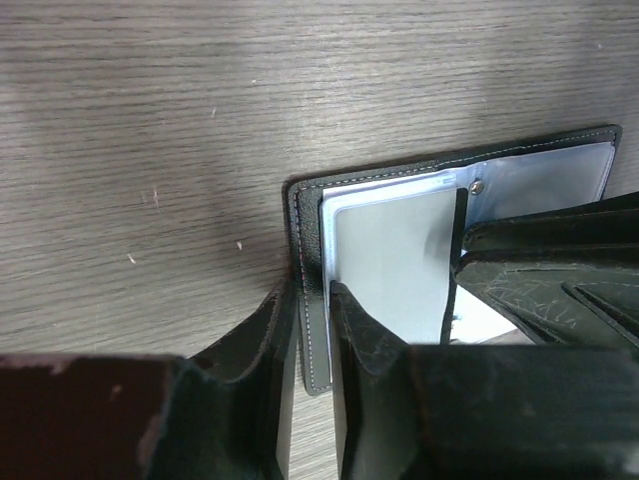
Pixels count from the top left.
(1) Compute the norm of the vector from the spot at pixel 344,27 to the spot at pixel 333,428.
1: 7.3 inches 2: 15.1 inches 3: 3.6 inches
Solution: 1: 7.3 inches
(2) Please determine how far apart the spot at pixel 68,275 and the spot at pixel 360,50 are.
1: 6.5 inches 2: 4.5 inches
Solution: 2: 4.5 inches
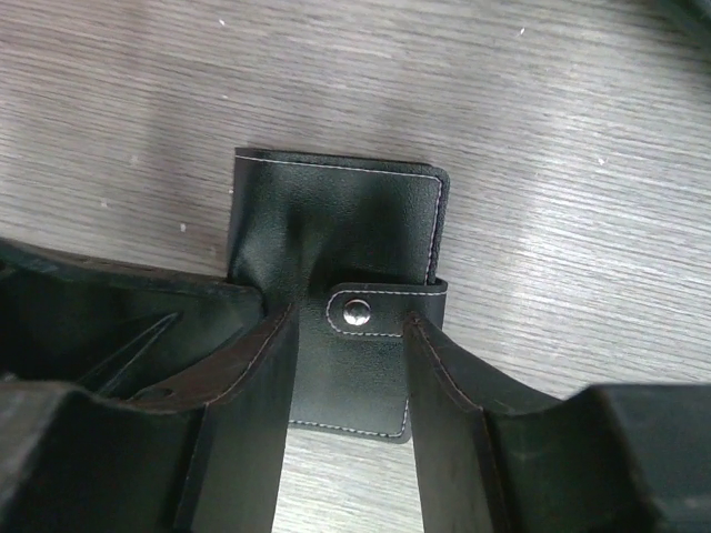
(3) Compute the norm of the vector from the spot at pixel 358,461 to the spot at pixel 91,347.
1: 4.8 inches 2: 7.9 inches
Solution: 1: 4.8 inches
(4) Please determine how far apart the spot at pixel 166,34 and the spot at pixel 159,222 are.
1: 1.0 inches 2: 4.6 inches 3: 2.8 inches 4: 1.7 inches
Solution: 3: 2.8 inches
